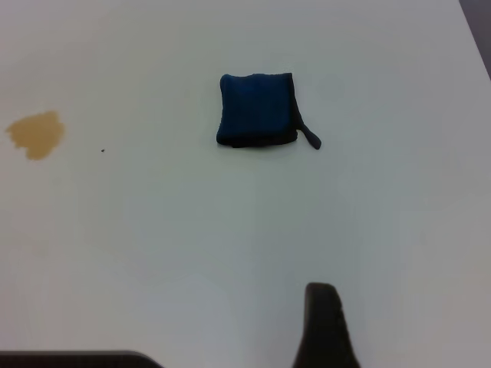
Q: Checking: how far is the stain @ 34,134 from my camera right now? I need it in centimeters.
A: The camera is 60.1 centimeters from the stain @ 34,134.
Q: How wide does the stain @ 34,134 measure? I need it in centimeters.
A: 6.2 centimeters wide.
